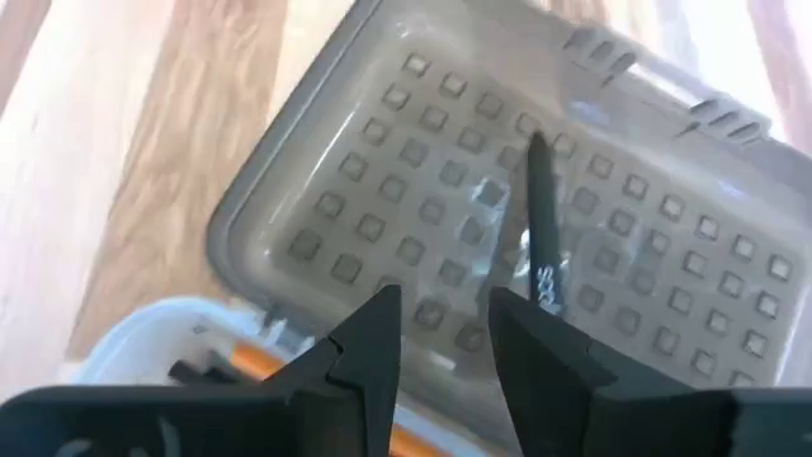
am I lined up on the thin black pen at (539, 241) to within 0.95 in nope
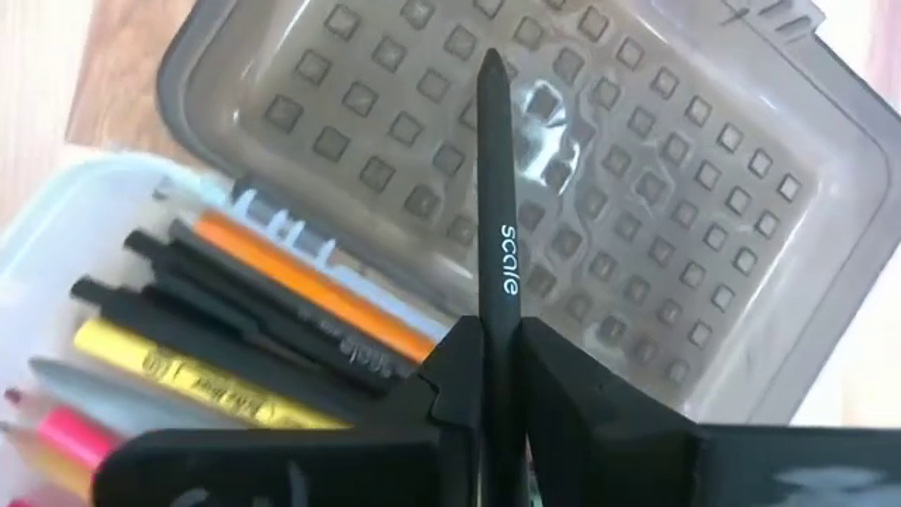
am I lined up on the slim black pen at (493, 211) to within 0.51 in nope
